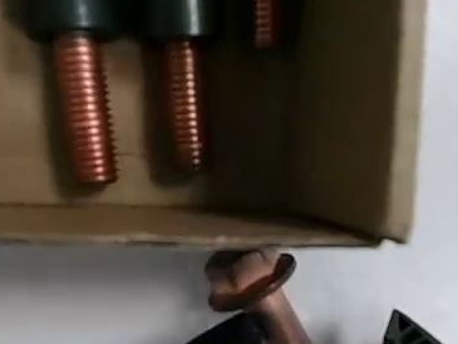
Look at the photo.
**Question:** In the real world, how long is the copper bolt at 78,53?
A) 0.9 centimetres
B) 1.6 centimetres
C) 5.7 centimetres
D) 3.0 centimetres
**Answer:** D)

